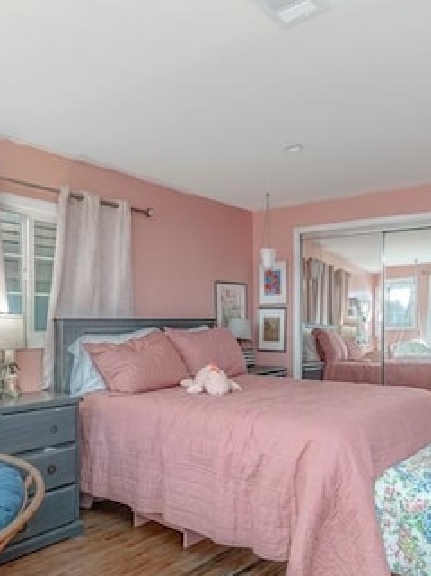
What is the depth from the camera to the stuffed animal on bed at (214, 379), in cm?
320.7
